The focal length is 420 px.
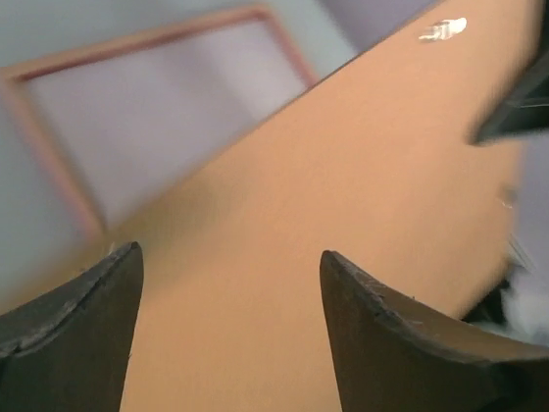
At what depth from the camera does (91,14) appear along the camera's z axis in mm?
539

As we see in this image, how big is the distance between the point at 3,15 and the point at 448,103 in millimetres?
508

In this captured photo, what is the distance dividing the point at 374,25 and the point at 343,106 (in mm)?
683

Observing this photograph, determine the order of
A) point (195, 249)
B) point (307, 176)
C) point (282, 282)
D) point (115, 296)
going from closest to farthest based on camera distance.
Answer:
point (115, 296), point (195, 249), point (307, 176), point (282, 282)

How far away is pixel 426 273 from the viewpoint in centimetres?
35.4

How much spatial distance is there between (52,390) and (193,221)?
115 mm

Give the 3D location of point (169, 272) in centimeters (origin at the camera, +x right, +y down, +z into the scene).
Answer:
(-4.7, 3.0, 18.5)

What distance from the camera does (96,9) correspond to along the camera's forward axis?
0.547 meters

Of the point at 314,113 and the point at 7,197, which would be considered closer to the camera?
the point at 314,113

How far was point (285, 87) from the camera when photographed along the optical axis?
67.7 centimetres

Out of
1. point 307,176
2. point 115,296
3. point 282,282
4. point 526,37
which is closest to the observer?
point 115,296

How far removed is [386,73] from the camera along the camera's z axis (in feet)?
0.725

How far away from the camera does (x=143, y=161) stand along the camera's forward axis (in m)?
0.508

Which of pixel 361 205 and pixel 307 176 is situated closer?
pixel 307 176

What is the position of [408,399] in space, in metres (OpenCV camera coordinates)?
(0.023, 0.034, 0.076)

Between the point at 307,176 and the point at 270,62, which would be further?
the point at 270,62

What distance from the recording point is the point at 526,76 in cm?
29.8

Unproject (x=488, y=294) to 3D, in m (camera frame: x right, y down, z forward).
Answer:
(0.259, 0.108, 0.535)

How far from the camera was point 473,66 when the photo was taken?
0.264m

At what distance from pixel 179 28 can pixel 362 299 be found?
1.962 feet

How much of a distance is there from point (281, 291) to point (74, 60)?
1.396 feet

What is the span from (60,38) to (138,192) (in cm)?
22.2

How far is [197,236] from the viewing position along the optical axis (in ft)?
0.616
